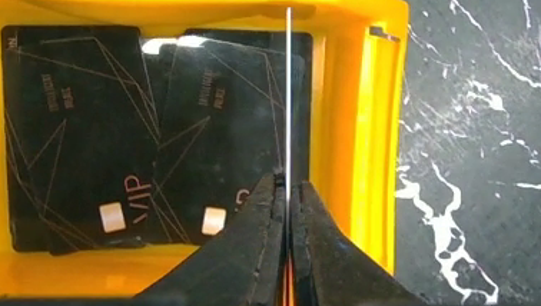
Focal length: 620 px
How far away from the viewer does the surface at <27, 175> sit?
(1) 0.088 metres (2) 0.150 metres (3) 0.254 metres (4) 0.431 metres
(3)

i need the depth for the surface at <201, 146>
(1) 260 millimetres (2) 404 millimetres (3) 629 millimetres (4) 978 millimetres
(1)

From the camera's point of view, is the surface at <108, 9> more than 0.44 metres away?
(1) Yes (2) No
(2)

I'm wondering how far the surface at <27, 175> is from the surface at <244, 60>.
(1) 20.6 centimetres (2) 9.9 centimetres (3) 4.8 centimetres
(2)

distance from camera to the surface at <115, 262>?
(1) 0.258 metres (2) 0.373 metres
(1)

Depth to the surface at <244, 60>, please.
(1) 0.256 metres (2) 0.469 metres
(1)

